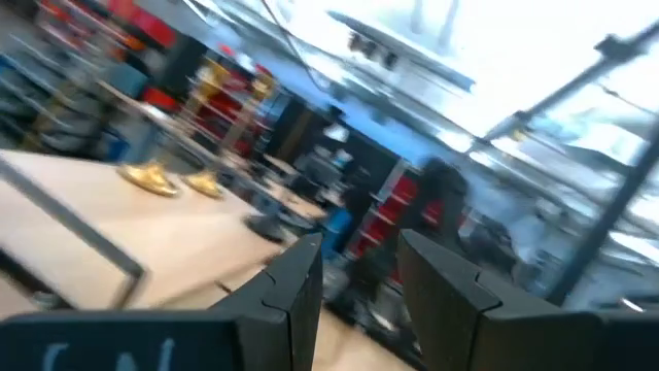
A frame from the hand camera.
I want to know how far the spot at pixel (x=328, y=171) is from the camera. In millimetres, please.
3031 mm.
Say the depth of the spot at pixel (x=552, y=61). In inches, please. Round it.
121 in.
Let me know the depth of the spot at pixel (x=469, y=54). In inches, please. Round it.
139 in.
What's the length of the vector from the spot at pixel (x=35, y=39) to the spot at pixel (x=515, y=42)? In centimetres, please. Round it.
409 cm.
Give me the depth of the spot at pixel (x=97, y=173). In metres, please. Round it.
0.33 m.
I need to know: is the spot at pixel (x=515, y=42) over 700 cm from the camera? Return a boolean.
False
